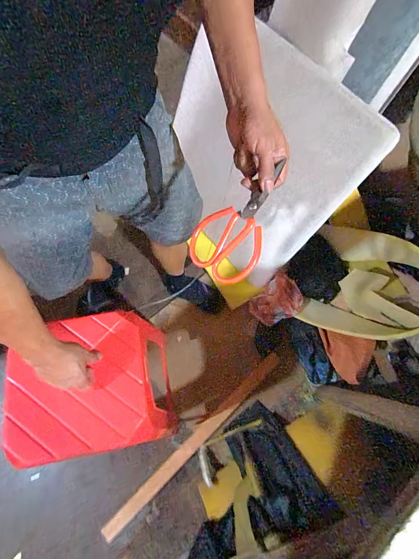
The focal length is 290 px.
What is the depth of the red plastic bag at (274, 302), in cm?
114.6
